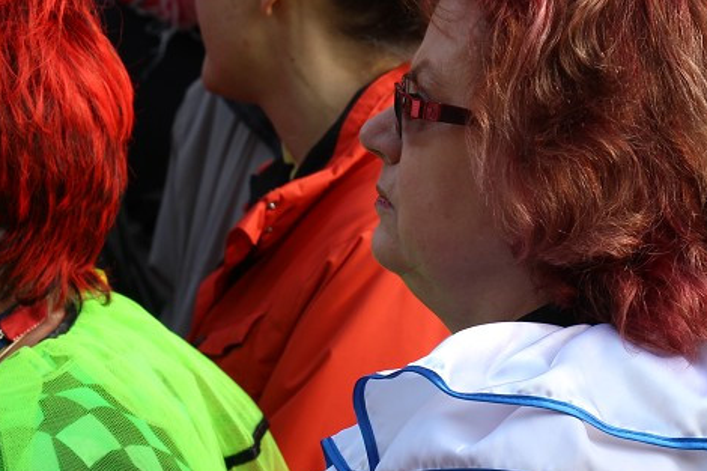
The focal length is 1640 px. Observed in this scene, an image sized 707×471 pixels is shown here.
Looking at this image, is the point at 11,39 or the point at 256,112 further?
the point at 256,112

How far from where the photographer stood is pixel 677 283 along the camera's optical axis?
5.13 feet

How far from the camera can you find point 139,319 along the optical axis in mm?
2351

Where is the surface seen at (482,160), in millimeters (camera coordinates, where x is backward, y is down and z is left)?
(-1636, -74, -126)

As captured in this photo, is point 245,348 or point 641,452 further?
point 245,348

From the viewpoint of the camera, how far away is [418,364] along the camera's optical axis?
4.94ft

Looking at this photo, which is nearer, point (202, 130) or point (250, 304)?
point (250, 304)

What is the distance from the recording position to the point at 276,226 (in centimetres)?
281

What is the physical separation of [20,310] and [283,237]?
2.35 feet

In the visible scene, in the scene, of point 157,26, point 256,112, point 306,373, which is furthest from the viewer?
point 157,26

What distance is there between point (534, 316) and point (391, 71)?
1.31 metres

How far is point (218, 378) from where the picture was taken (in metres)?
2.36

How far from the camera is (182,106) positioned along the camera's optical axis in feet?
13.2

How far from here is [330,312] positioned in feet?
8.50

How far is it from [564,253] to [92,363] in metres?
0.76

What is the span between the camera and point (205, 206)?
3.80m

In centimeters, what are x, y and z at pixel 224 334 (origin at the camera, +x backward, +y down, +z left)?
(-280, 17, 22)

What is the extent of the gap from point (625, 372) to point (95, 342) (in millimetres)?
905

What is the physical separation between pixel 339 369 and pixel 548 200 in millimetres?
966

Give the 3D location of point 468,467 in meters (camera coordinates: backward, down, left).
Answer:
(-1.42, 0.20, -0.10)

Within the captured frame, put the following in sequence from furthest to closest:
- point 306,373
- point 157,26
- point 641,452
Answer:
point 157,26, point 306,373, point 641,452

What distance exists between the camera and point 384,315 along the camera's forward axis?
2.54 meters

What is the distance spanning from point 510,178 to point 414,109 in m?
0.16
